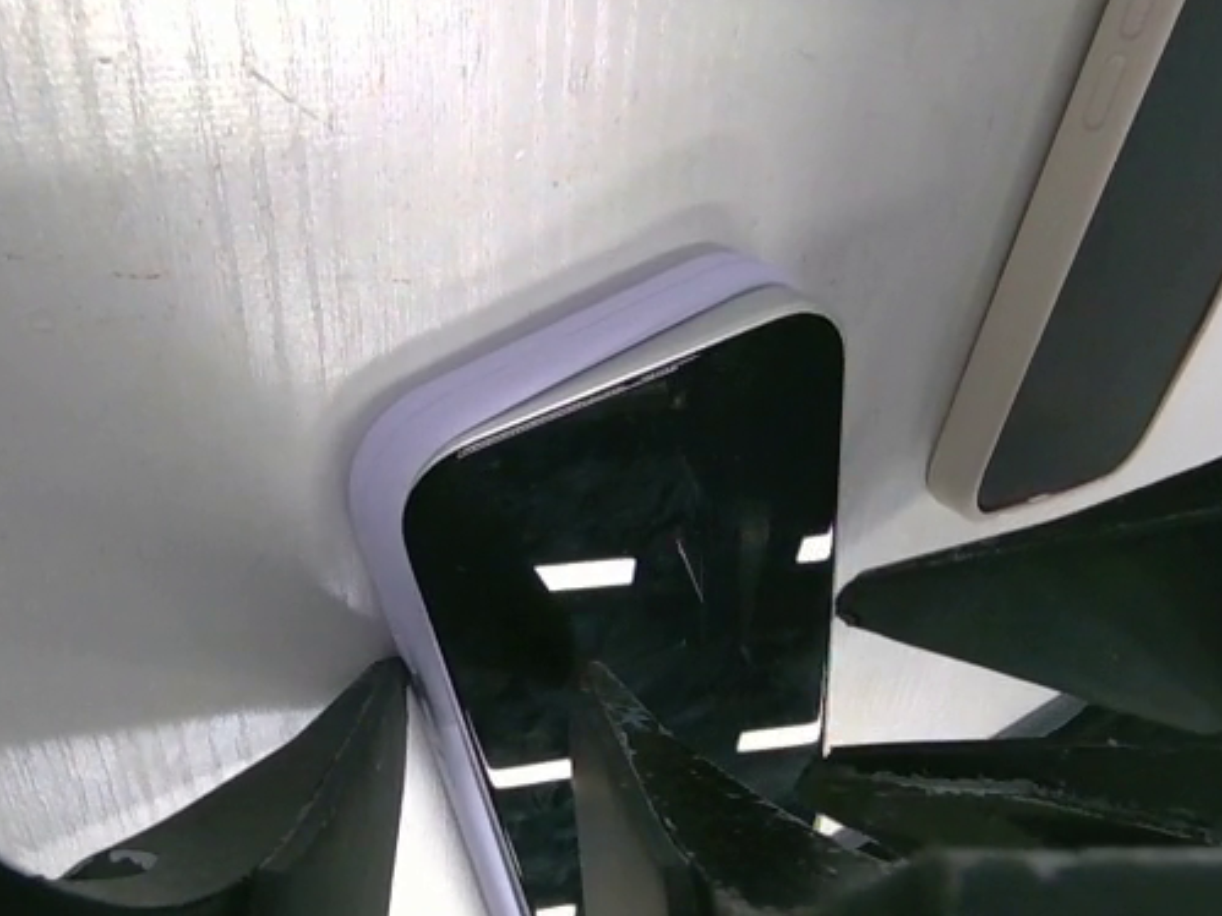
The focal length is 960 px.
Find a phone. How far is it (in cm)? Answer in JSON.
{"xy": [613, 491], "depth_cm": 13.2}
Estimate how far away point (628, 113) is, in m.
0.121
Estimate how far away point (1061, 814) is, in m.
0.139
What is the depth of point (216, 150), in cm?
9.6
